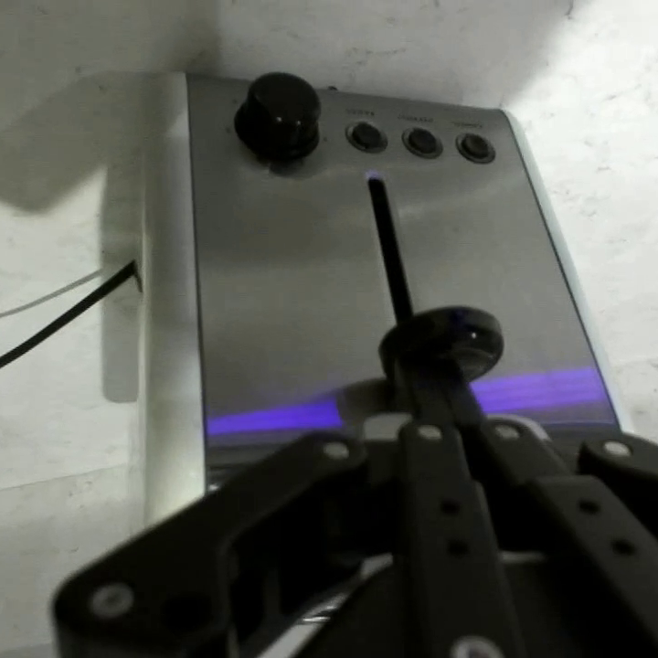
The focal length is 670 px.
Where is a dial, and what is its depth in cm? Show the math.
Position in the image: (280, 113)
Edges: (273, 163), (281, 73)
Size in the image = √((281 - 273)² + (163 - 73)²) = 90 px
Actual size ≈ 3.0 cm
Distance from the camera = focal length · actual size / size in the image = 670 · 3.0 / 90 = 22.3 cm
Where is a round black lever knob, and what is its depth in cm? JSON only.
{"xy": [479, 335], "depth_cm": 16.1}
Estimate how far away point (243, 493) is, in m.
0.108
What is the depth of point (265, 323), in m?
0.202
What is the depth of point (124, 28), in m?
0.245
